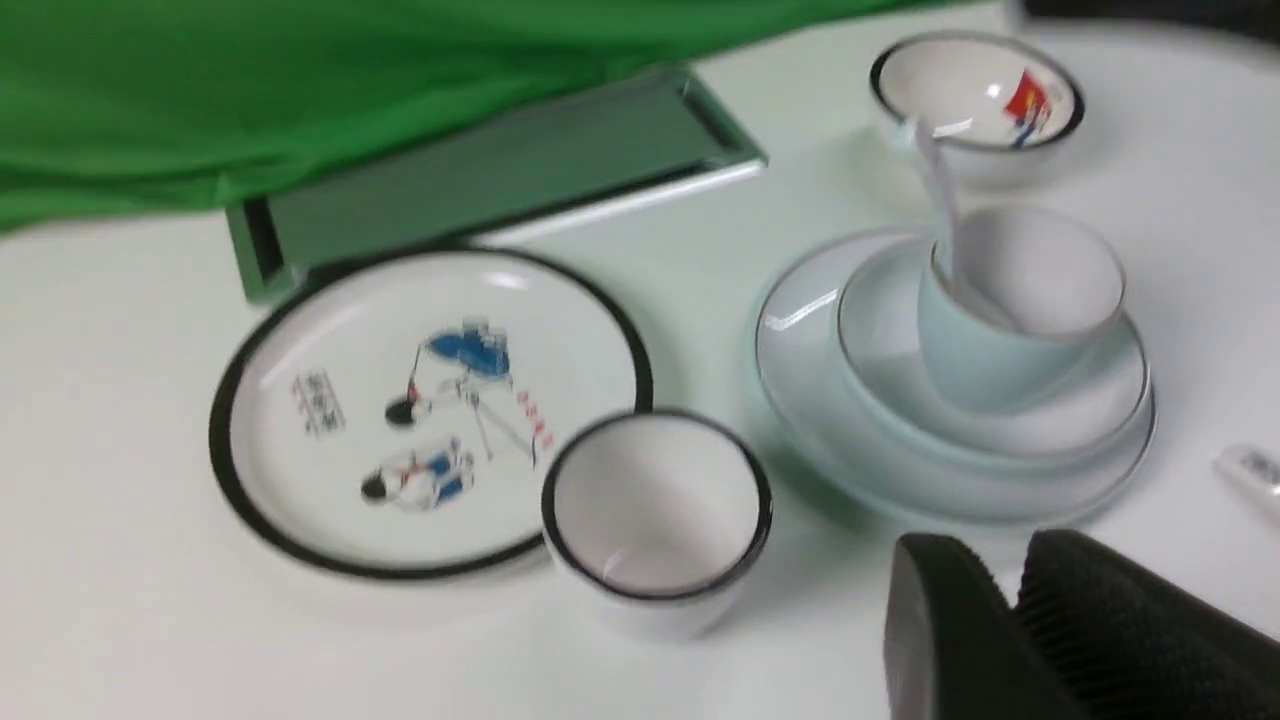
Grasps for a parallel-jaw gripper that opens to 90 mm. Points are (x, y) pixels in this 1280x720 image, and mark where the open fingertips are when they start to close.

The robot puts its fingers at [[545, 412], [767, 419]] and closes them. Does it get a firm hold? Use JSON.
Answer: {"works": false, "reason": "misses"}

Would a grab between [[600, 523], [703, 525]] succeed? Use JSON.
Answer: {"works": false, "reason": "too_narrow"}

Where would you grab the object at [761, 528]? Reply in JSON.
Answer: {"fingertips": [[529, 548], [777, 561]]}

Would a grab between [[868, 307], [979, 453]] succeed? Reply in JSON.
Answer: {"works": false, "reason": "finger_hits_object"}

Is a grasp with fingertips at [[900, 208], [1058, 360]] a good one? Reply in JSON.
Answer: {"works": true}

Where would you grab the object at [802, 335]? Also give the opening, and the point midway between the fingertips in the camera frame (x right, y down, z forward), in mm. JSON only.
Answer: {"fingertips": [[860, 194], [975, 189]], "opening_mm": 44, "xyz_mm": [103, -68, 341]}

